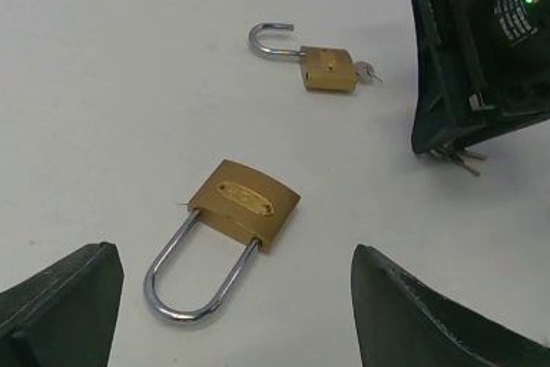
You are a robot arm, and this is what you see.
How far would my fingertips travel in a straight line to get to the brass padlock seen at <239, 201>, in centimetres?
About 19.3 cm from the brass padlock seen at <239, 201>.
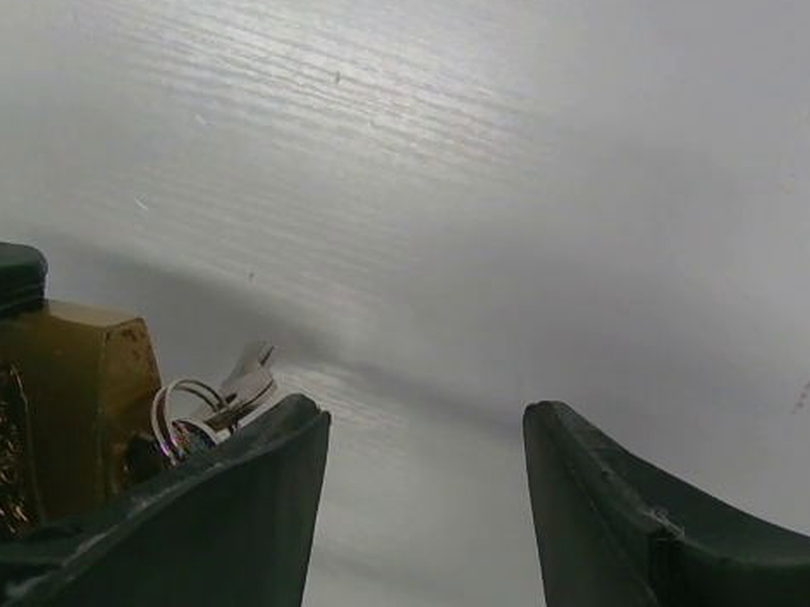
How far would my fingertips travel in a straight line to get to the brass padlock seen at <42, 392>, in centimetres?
About 7.4 cm from the brass padlock seen at <42, 392>.
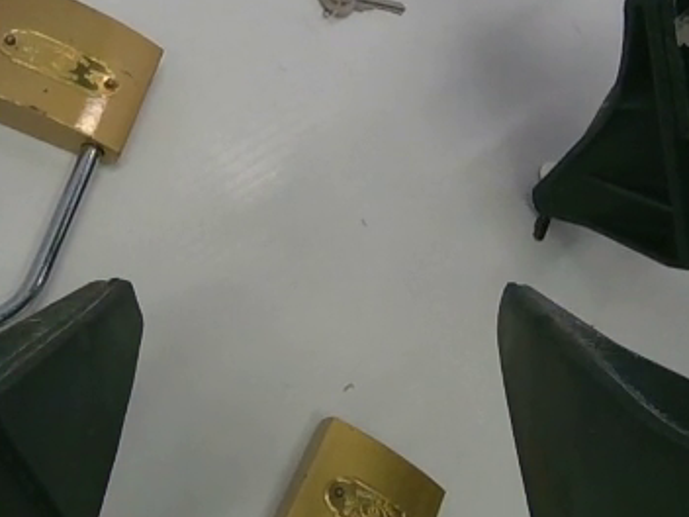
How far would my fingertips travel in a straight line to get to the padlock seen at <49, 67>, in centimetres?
About 14.0 cm from the padlock seen at <49, 67>.
